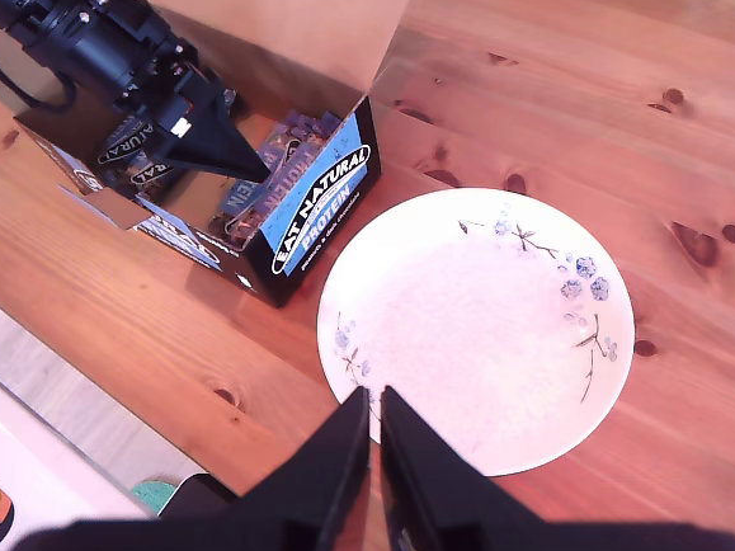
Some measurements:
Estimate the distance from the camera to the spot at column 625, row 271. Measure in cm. 39.8
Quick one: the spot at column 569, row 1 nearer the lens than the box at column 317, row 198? No
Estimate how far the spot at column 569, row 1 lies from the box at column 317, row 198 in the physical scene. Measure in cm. 32.5
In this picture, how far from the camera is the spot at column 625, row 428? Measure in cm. 35.0
